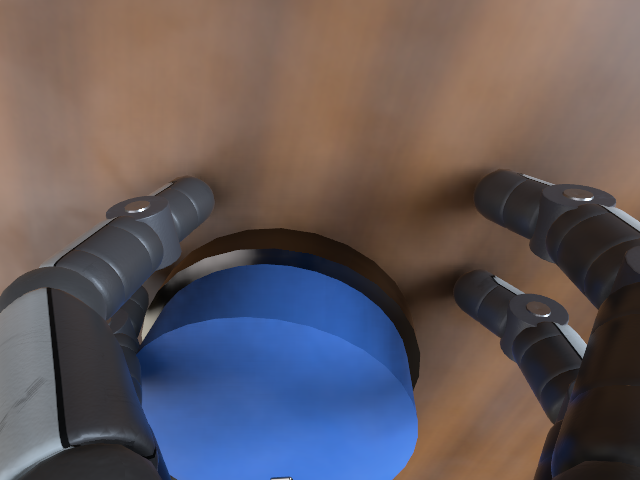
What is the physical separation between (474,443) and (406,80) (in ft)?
0.576

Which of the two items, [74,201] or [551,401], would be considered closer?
[551,401]

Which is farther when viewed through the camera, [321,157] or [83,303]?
[321,157]

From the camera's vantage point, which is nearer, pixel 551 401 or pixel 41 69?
pixel 551 401

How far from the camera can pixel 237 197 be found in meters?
0.135

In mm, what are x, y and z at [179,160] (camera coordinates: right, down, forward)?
(-47, -26, 130)

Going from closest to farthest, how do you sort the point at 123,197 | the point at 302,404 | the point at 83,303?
the point at 83,303
the point at 302,404
the point at 123,197

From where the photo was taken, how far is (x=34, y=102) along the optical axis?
124 millimetres

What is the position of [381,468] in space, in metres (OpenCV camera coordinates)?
(0.021, 0.077, 0.133)

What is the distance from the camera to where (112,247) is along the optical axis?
90 mm

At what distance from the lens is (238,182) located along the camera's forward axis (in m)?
0.133

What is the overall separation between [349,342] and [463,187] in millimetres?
63

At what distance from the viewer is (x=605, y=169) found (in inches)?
4.81

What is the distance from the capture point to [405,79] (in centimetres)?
11.3

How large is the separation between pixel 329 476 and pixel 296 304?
0.222 feet

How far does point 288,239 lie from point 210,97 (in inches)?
2.01

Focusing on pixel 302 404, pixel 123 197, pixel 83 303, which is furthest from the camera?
pixel 123 197

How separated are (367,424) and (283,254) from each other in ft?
0.193

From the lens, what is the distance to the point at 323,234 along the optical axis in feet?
0.461

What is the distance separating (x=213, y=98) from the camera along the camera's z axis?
11.9 cm

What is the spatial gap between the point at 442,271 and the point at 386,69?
7.4 cm

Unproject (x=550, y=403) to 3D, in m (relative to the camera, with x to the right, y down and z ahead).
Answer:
(0.057, 0.040, 0.096)

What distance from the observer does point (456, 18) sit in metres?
0.105
